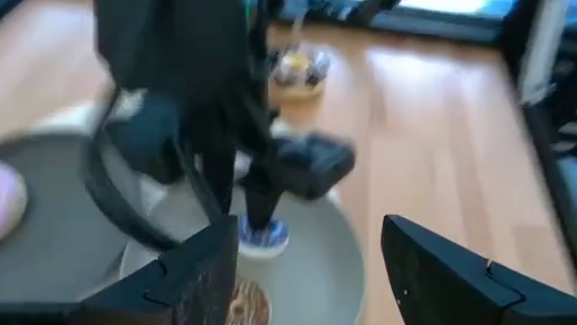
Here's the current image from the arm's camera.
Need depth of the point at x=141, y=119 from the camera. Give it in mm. 222 mm.
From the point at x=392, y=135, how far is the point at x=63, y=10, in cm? 53.6 cm.
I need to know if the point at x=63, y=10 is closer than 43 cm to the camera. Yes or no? No.
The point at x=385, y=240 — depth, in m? 0.106 m.
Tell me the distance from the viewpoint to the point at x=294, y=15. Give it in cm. 56.6 cm.
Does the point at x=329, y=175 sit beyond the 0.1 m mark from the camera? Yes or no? Yes.
